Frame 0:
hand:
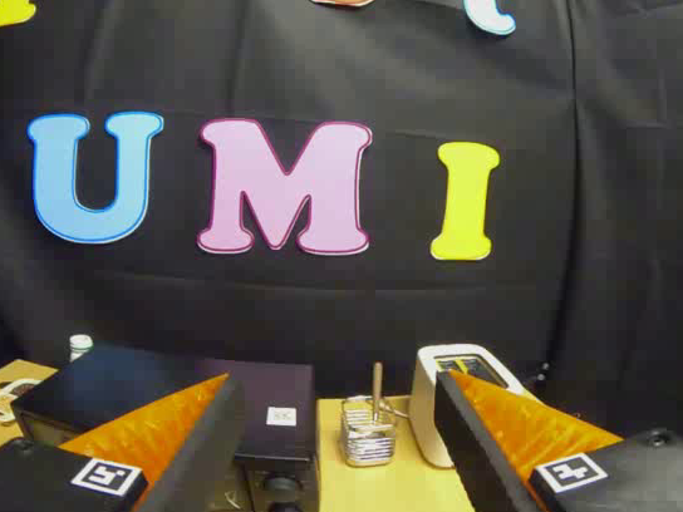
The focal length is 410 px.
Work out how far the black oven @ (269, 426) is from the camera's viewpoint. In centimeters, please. roughly 38.0 cm
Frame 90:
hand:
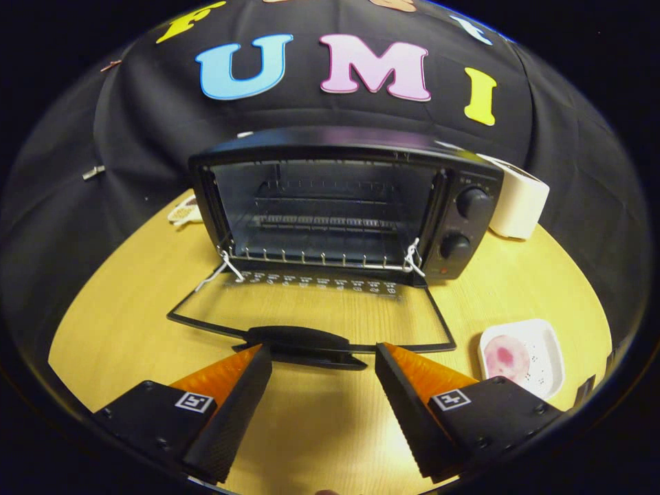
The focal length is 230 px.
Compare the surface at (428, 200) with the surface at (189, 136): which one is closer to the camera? the surface at (428, 200)
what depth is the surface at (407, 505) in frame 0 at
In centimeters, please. roughly 45.2 cm
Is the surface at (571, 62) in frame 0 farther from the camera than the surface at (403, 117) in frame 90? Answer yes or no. yes
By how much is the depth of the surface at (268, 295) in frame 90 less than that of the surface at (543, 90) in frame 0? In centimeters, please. 67.3 cm
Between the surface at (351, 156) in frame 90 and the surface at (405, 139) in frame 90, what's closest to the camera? the surface at (351, 156) in frame 90
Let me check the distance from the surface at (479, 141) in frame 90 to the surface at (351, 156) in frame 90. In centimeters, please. roughly 80.4 cm
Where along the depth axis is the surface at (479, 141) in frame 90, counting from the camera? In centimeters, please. roughly 62.6 cm
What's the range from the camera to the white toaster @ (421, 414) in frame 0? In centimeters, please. roughly 61.7 cm
